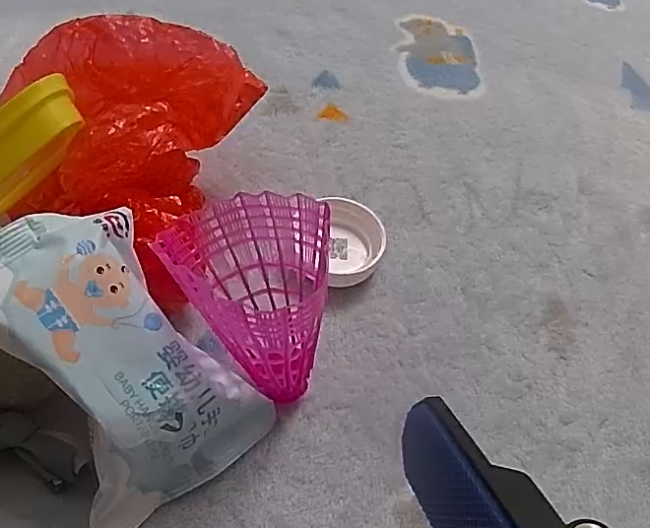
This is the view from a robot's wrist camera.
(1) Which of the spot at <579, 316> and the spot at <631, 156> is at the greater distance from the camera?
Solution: the spot at <631, 156>
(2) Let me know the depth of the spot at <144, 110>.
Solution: 21 centimetres
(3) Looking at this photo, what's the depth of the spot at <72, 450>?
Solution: 18 centimetres
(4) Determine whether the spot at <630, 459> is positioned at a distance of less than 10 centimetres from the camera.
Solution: no
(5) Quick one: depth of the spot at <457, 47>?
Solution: 37 centimetres
